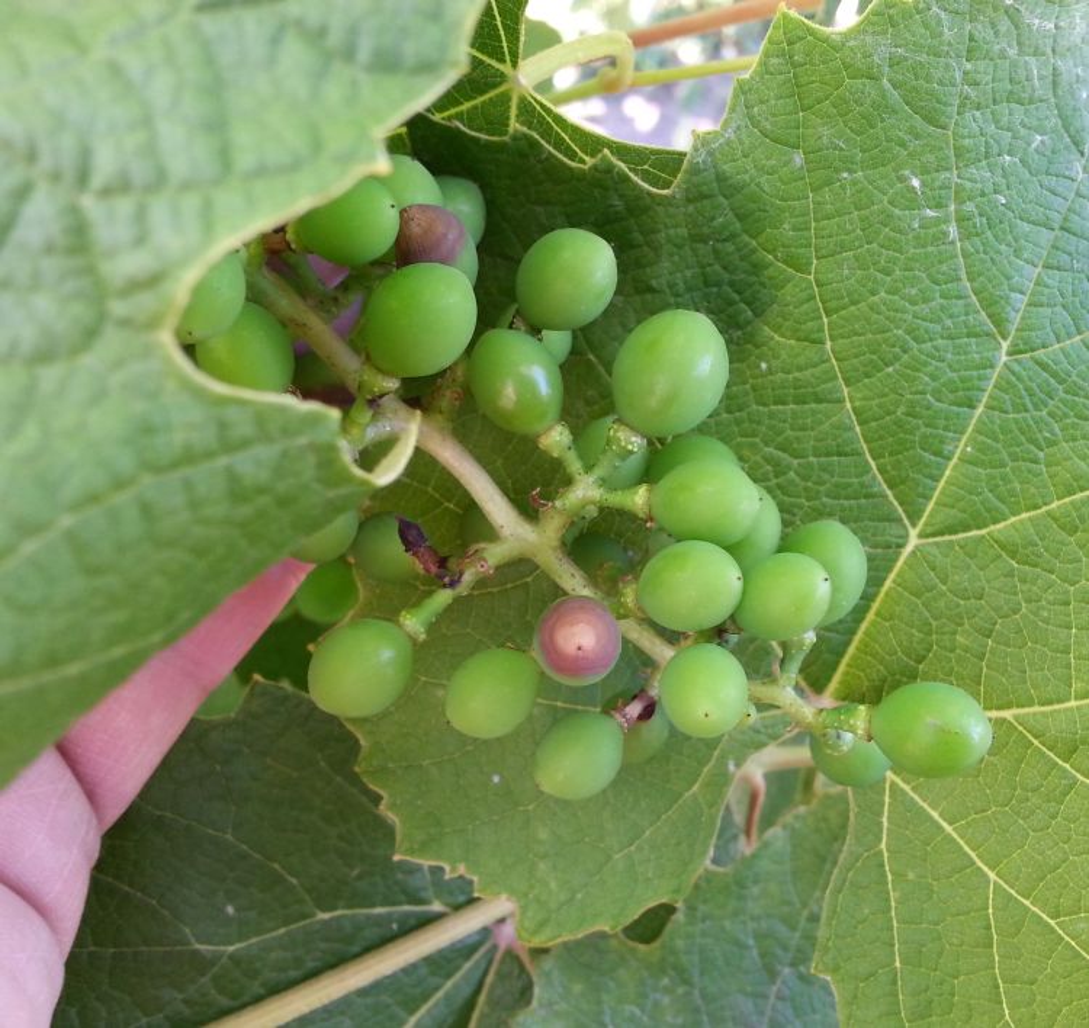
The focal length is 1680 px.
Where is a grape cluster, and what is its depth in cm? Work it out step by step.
Location: (607, 465)
Endpoints: (288, 250), (874, 778)
Size in the image = √((874 - 288)² + (778 - 250)²) = 789 px
Physical size ≈ 8.8 cm
Distance from the camera = focal length × physical size / size in the image = 1680 × 8.8 / 789 = 18.7 cm
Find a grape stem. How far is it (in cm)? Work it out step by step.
Location: (506, 510)
Endpoints: (249, 279), (819, 728)
Size in the image = √((819 - 249)² + (728 - 279)²) = 726 px
Physical size ≈ 8.2 cm
Distance from the camera = focal length × physical size / size in the image = 1680 × 8.2 / 726 = 19.0 cm
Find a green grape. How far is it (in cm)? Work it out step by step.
Location: (670, 373)
Endpoints: (636, 430), (704, 317)
Size in the image = √((704 - 636)² + (430 - 317)²) = 132 px
Physical size ≈ 1.4 cm
Distance from the camera = focal length × physical size / size in the image = 1680 × 1.4 / 132 = 17.8 cm
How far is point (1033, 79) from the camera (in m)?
0.193
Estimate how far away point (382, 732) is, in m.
0.222
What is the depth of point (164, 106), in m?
0.146
